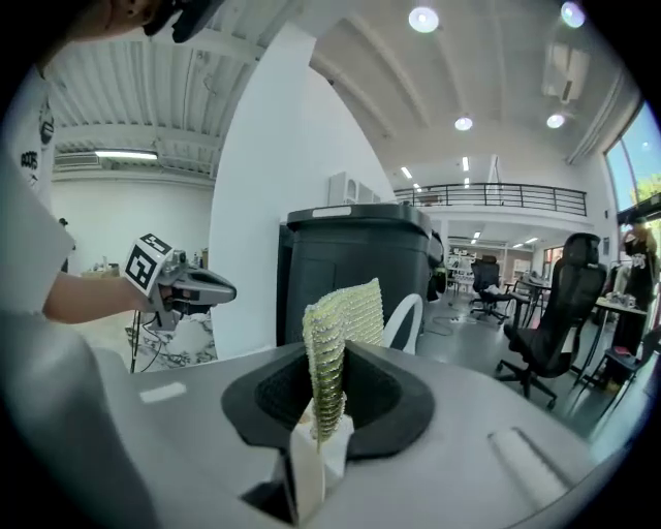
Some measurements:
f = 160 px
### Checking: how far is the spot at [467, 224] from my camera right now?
Roughly 4.09m.

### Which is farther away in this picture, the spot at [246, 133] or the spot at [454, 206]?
The spot at [454, 206] is further.

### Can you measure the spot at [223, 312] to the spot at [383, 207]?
0.60m or so.

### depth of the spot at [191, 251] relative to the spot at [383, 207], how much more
Estimated 2.18m.

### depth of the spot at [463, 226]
Roughly 4.20m.

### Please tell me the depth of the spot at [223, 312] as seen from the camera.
Maybe 0.47m.

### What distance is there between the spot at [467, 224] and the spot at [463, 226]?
0.15m or so.

